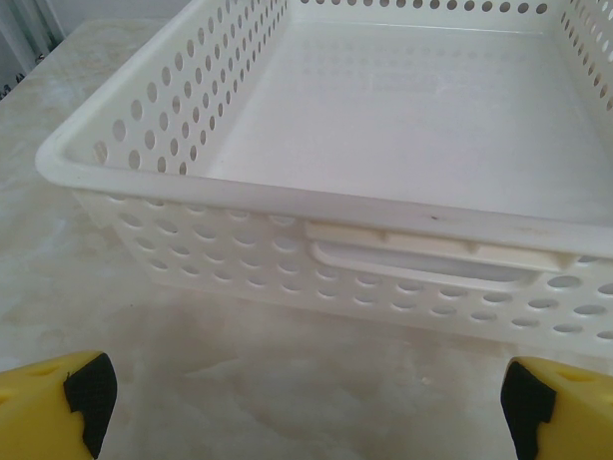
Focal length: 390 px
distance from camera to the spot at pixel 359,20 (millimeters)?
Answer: Close to 366mm.
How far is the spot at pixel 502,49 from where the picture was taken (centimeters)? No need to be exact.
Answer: Around 33cm.
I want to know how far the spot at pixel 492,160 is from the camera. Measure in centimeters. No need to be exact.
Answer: 24cm from the camera.
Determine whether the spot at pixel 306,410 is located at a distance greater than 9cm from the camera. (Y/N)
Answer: Y
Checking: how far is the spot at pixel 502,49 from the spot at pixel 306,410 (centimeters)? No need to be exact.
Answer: About 33cm.
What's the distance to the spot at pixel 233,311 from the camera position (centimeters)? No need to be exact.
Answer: It's 18cm away.
